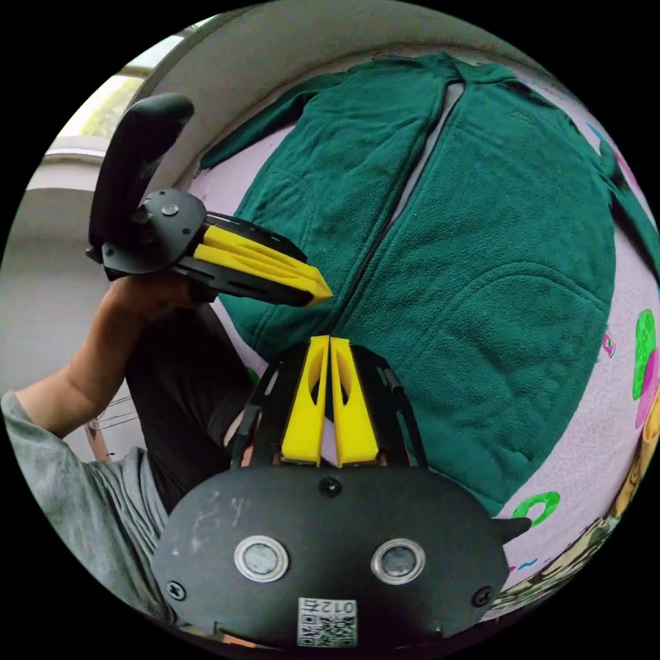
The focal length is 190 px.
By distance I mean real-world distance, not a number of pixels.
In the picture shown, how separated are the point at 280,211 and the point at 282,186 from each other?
0.111 ft

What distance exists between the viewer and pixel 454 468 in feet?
0.336

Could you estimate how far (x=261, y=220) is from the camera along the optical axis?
19.3cm

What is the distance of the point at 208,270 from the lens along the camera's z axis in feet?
0.289

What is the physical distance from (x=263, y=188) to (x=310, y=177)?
0.072m

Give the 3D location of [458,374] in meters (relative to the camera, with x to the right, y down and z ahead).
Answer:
(0.084, 0.024, 0.106)

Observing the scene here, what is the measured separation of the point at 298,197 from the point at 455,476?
0.284 m

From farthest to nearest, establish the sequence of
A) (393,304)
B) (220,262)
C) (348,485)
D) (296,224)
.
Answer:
(296,224) → (393,304) → (220,262) → (348,485)

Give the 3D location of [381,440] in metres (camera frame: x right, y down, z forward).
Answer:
(0.019, 0.037, 0.063)

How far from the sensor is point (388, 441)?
0.204 feet

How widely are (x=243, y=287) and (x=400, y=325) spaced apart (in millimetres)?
101

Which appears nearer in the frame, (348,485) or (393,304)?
(348,485)

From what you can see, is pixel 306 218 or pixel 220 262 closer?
pixel 220 262

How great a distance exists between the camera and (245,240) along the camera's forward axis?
10.4 cm

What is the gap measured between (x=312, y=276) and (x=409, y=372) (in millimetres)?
89

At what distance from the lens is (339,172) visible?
0.464 feet

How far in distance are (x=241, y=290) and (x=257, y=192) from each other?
0.192 m

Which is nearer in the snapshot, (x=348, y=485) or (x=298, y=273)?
(x=348, y=485)

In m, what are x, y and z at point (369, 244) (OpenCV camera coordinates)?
(0.030, -0.067, 0.130)

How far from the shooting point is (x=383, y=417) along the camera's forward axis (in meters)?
0.071

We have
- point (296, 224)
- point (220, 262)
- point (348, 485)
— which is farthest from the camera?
point (296, 224)

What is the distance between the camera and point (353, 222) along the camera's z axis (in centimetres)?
13.6

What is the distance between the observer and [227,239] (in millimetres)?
98
